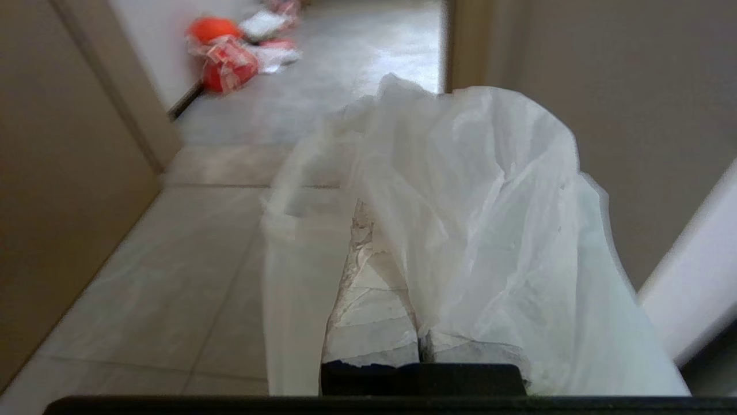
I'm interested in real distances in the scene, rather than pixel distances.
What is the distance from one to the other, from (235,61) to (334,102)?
1.695 feet

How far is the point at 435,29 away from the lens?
7.104ft

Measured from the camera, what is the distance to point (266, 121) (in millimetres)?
1539

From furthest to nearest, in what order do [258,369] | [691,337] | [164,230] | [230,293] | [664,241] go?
[164,230], [230,293], [258,369], [691,337], [664,241]

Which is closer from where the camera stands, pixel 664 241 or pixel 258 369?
pixel 664 241

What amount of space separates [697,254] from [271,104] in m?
1.585

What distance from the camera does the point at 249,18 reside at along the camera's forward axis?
2.218m

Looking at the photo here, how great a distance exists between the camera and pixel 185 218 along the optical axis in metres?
1.145

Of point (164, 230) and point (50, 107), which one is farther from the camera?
point (164, 230)

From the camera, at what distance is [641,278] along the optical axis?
1.229 feet

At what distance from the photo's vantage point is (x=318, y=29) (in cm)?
233.0

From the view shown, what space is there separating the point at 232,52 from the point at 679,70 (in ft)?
5.684

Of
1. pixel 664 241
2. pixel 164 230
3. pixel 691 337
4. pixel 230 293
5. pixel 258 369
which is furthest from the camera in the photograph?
pixel 164 230

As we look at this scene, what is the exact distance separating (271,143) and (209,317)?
73.7 centimetres

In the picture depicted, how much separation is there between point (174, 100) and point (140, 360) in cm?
120.0

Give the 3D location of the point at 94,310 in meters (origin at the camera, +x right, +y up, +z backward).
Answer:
(-0.688, -0.252, -0.924)

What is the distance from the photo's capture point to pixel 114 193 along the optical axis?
3.486 feet

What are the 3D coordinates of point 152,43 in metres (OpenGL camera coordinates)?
(-0.872, 0.667, -1.483)

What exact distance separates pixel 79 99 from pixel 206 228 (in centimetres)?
45.6

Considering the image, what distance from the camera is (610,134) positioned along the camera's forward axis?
1.406ft

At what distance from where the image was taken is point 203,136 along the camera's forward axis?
1493 mm

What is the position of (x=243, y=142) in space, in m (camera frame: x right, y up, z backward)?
(-0.489, 0.262, -1.440)

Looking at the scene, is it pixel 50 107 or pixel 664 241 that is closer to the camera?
pixel 664 241
